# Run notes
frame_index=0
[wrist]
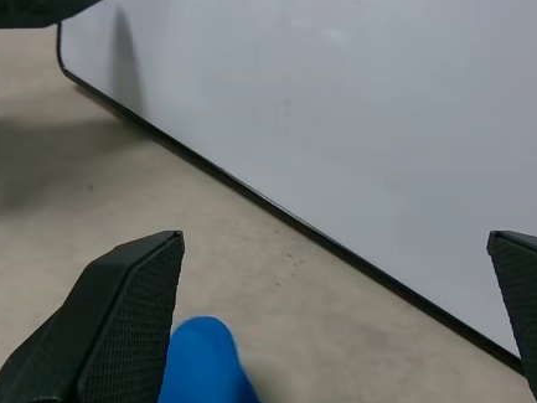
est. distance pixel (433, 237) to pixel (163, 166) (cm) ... 13.1
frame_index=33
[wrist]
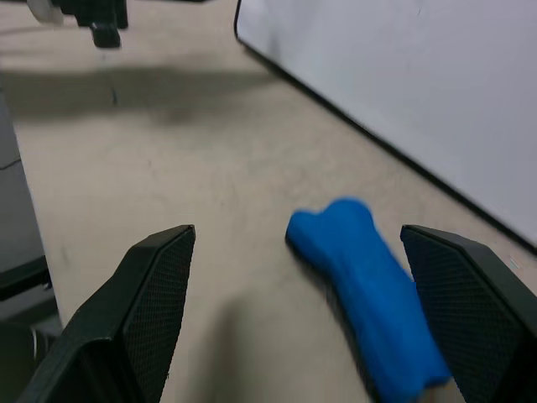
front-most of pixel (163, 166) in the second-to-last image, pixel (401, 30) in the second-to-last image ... pixel (401, 30) in the second-to-last image
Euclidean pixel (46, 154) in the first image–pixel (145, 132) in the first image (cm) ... 5.1
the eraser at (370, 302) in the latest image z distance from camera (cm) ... 11.6
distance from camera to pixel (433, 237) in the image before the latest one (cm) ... 17.7
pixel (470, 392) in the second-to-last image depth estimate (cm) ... 16.1
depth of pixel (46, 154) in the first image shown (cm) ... 23.7
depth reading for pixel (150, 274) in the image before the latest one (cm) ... 8.2
